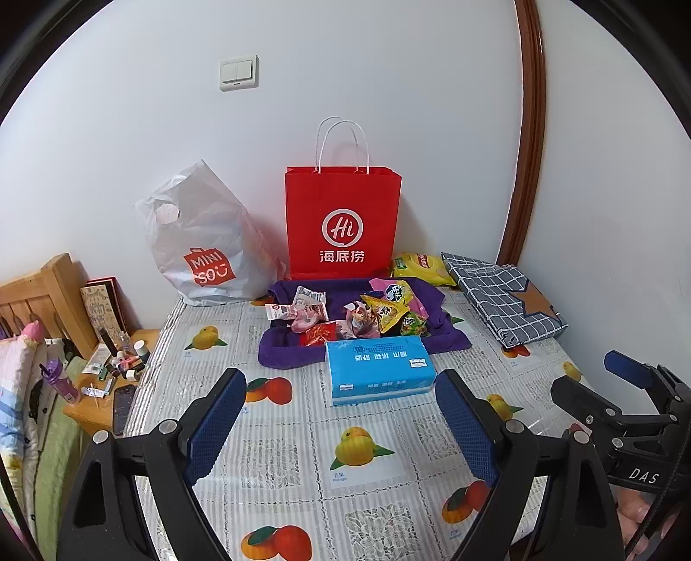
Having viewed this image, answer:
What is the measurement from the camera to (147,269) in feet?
2.035

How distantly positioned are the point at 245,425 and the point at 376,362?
8.22 inches

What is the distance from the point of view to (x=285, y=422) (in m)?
0.342

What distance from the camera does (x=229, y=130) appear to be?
0.470m

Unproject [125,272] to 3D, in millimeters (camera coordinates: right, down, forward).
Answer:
(-650, -83, 606)

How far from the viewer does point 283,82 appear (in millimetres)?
428

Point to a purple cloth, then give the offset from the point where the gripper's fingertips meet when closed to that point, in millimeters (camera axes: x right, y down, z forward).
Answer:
[283,356], offset (-91, 56, 281)

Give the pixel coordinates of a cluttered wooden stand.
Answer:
(108, 376)

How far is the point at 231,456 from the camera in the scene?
286 mm

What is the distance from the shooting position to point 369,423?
0.348m

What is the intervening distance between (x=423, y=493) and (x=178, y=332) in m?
0.515

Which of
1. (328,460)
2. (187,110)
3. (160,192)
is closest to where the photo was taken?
(328,460)

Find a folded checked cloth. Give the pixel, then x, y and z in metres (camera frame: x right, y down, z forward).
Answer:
[503, 302], at (0.407, 0.007, 0.573)

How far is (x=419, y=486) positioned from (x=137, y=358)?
0.742m

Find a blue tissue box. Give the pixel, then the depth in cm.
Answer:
(378,367), 36.0 cm

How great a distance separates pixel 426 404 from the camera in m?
0.374

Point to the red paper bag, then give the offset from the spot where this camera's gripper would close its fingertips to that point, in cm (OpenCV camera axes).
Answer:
[343, 225], offset (0.7, -18.6, 39.4)

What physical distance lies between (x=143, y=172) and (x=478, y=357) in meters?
0.871

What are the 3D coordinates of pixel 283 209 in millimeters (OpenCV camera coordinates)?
(-137, -217, 606)

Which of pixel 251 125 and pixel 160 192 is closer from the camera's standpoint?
pixel 160 192

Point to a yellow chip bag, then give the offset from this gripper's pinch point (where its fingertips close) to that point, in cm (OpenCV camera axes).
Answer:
(421, 268), offset (20.4, -11.4, 51.3)

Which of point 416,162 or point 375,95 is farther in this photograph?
point 416,162

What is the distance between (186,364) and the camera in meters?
0.408
